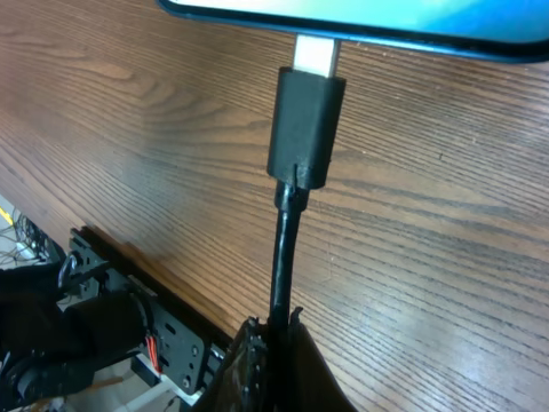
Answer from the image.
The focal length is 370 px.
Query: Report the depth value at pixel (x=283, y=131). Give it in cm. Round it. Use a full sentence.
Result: From the viewpoint of this photo, pixel (x=283, y=131) is 8 cm away.
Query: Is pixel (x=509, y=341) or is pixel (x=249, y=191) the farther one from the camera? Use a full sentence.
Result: Of pixel (x=509, y=341) and pixel (x=249, y=191), the more distant from the viewpoint is pixel (x=249, y=191).
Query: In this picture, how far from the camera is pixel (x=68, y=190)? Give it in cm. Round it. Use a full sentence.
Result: Looking through the camera, pixel (x=68, y=190) is about 50 cm away.
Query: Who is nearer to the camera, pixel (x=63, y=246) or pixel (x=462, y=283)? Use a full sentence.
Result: Measured from the camera, the closer of pixel (x=63, y=246) and pixel (x=462, y=283) is pixel (x=462, y=283).
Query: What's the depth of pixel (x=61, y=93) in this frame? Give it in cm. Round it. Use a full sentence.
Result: From the look of it, pixel (x=61, y=93) is 48 cm from the camera.
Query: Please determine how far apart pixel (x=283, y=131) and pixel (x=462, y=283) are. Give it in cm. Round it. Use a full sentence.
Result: Going straight from pixel (x=283, y=131) to pixel (x=462, y=283) covers 20 cm.
